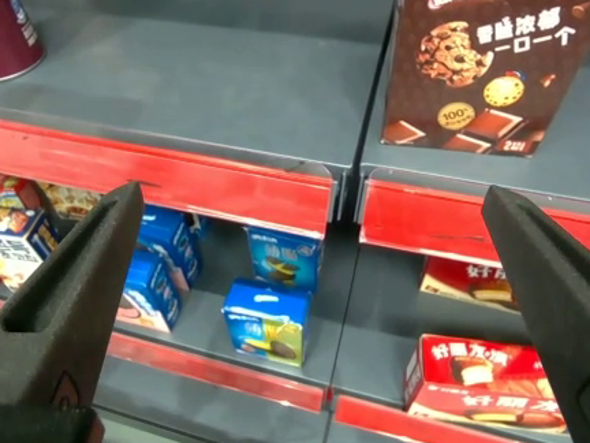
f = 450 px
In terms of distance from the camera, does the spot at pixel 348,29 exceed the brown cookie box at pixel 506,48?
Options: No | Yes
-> Yes
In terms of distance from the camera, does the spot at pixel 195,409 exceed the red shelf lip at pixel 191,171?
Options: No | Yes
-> Yes
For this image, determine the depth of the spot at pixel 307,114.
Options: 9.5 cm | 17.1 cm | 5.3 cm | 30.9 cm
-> 30.9 cm
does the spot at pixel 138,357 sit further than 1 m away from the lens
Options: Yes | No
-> No
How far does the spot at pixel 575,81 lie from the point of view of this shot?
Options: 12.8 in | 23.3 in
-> 12.8 in
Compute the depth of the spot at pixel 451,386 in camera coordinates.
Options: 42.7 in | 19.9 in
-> 19.9 in
